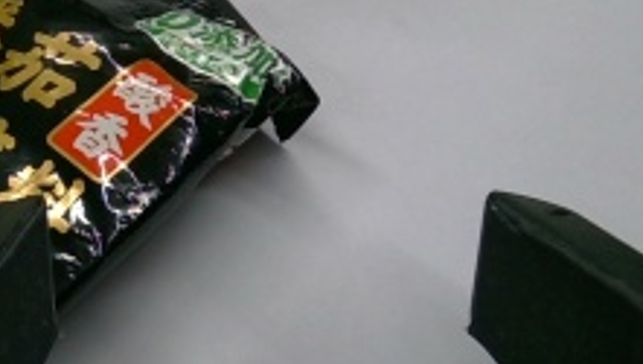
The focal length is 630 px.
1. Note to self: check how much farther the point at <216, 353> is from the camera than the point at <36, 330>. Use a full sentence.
From the viewpoint, the point at <216, 353> is farther than the point at <36, 330> by approximately 0.057 meters.
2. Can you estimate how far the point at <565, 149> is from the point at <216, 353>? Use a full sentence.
A straight line from the point at <216, 353> to the point at <565, 149> would be 0.116 meters long.
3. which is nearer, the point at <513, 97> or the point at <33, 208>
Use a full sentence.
The point at <513, 97> and the point at <33, 208> differ in depth, and the closer of them is the point at <33, 208>.
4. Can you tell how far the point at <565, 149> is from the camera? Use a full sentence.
The camera sees the point at <565, 149> at a depth of 0.193 meters.
